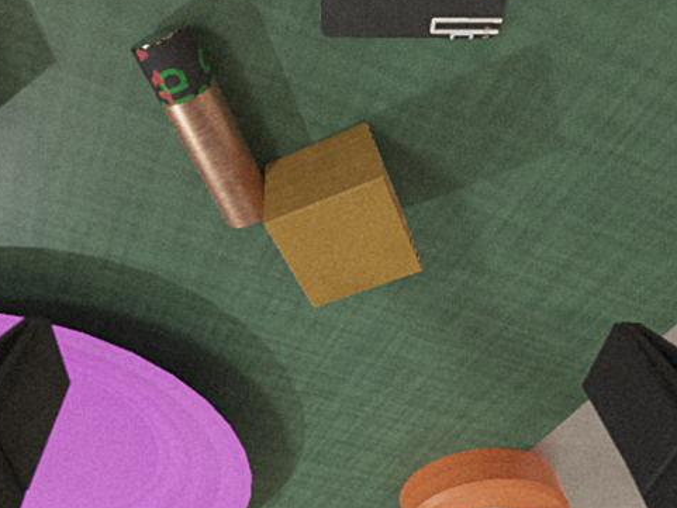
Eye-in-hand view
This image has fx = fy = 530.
Of the plate at pixel (99, 469) and the battery at pixel (203, 121), the one in front from the camera's view is the battery.
Measured from the camera, the closer of the point at (532, 275) and the cube at pixel (338, 217) is the cube at pixel (338, 217).
The scene depth at the point at (356, 460) is 29.9 centimetres.
In camera coordinates, the point at (140, 469) has a depth of 28.2 centimetres.
Relative to the camera, the point at (282, 131) sits at a depth of 17.5 centimetres.
The point at (289, 277) lies at roughly 21.5 centimetres from the camera.
The range from the camera to the point at (270, 149) is 17.9 centimetres.
The point at (37, 149) sits 17.0 centimetres from the camera.
